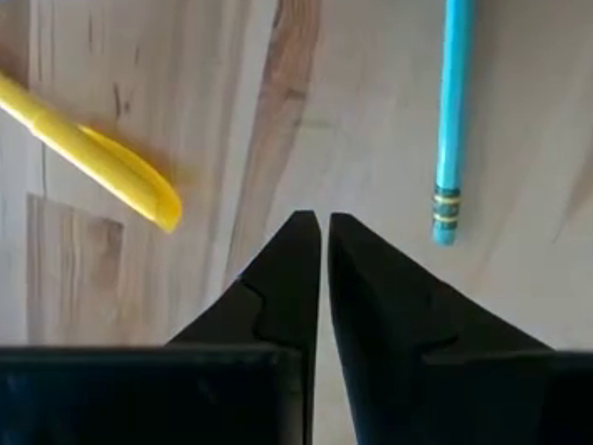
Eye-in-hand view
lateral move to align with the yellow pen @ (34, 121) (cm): left by 10
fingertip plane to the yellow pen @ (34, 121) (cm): 10
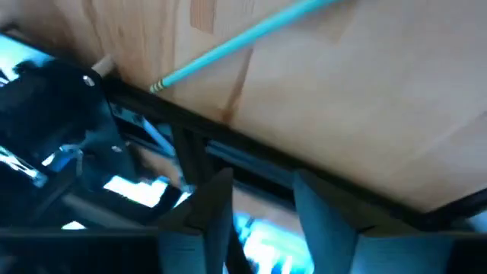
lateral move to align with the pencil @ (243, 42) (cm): left by 1
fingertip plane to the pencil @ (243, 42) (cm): 7
